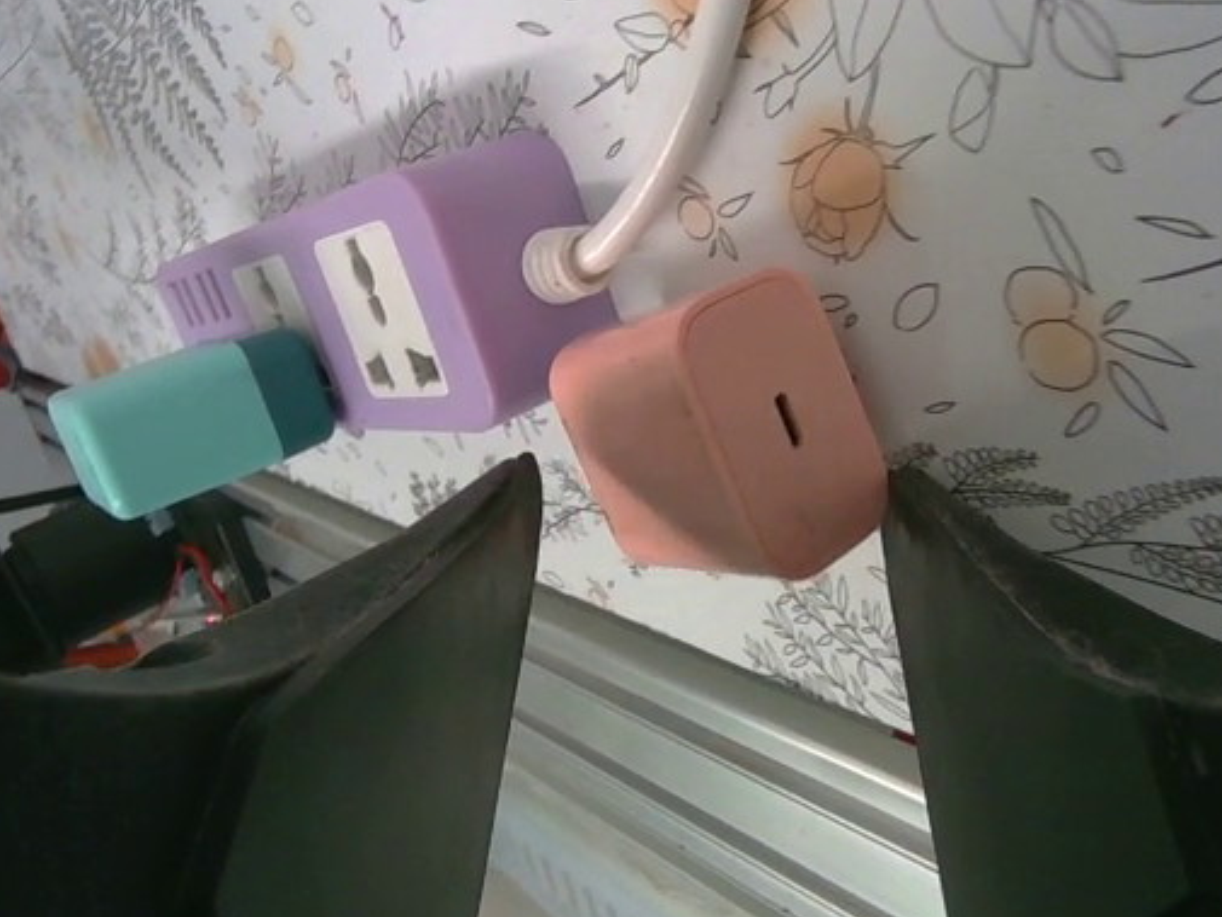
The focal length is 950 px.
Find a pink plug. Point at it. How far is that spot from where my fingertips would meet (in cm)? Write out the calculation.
Where the fingertips would meet: at (710, 486), depth ≈ 14.9 cm
Pink plug: at (717, 422), depth ≈ 12.5 cm
Ahead = object depth - fingertip depth = 12.5 - 14.9 = -2.4 cm
Right of the fingertips ≈ 0.1 cm
Down from the fingertips ≈ -1.2 cm
Total distance = √(ahead² + right² + down²) = √((-2.4)² + 0.1² + (-1.2)²) = 2.7 cm
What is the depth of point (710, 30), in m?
0.13
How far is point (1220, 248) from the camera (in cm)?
10.5
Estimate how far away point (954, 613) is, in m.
0.10
